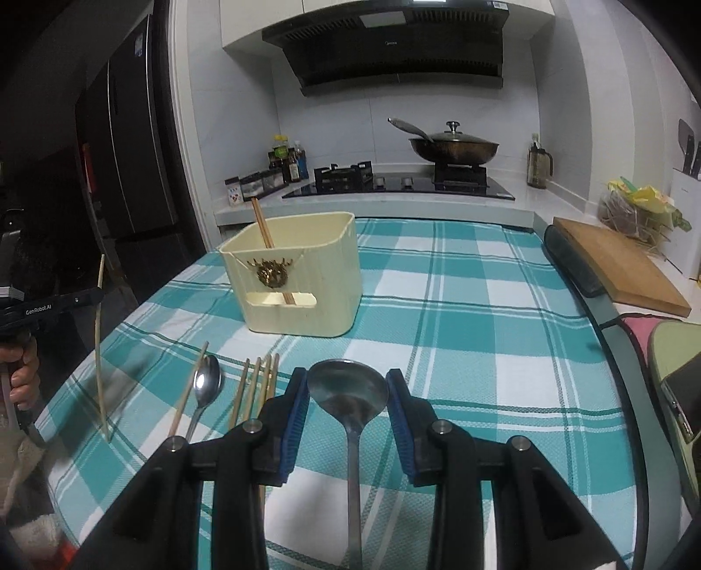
Query: Range to the holder seen at (302, 280)? No need to be exact. Write numbers in words.
Result: Twelve inches
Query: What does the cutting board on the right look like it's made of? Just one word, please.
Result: Wood
Query: What is the true 3D distance from the lidded pan seen at (453, 146) to the metal spoon seen at (348, 390)? No need to be exact. Write numbers in words.
Result: Thirty-two inches
Query: Between the metal spoon seen at (348, 390) and the point at (180, 250), what's closest to the camera?
Result: The metal spoon seen at (348, 390)
Query: Range to the lidded pan seen at (453, 146)? No need to be exact. Write numbers in words.
Result: Twenty-six inches
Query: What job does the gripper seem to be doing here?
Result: It seems to be picking up utensils from the table, probably to put them in the cream container.
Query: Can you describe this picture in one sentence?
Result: In a kitchen, a black gripper is at a ladle above a table with a teal and white checked cloth, where a spoon, some chopsticks and a cream container also sit, with a stove behind.
